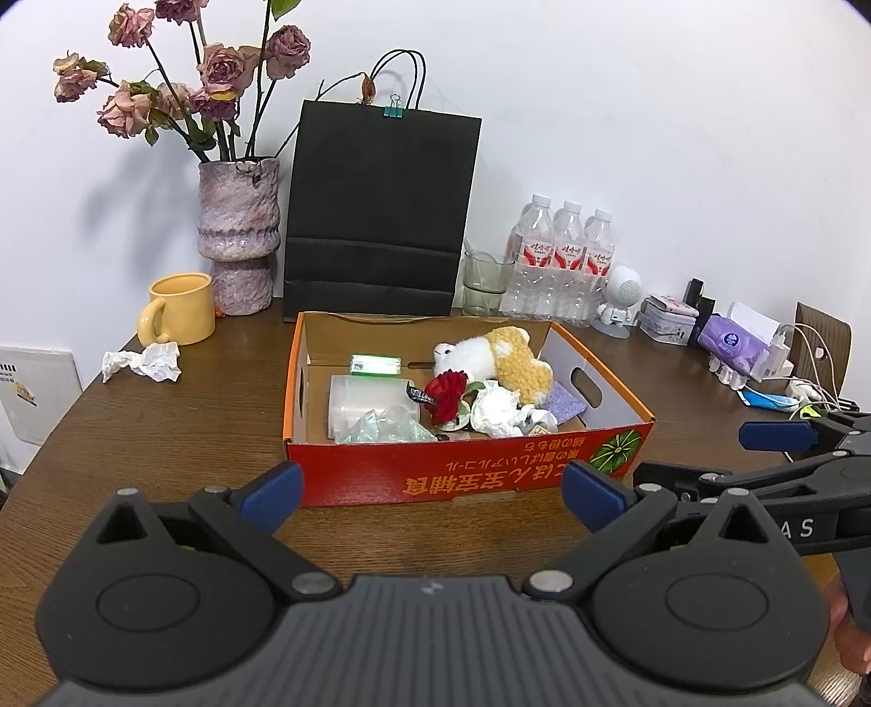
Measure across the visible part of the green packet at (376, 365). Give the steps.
Actual size ≈ 5.0 cm
Opposite edges: (350, 364), (400, 367)
Size in pixels = √((400 - 350)² + (367 - 364)²) = 50 px
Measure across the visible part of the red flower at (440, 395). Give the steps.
Actual size ≈ 3.6 cm
Opposite edges: (424, 390), (459, 402)
Size in pixels = √((459 - 424)² + (402 - 390)²) = 37 px
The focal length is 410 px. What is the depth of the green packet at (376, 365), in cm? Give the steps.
Distance = focal length × actual size / size in pixels = 410 × 5.0 / 50 = 41.0 cm
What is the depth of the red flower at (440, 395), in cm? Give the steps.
Distance = focal length × actual size / size in pixels = 410 × 3.6 / 37 = 39.9 cm
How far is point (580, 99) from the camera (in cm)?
56.4
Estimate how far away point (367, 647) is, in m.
0.044
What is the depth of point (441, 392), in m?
0.388
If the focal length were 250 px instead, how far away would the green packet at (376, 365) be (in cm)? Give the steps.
Distance = focal length × actual size / size in pixels = 250 × 5.0 / 50 = 25.0 cm
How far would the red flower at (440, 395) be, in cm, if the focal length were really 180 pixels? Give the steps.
Distance = focal length × actual size / size in pixels = 180 × 3.6 / 37 = 17.5 cm
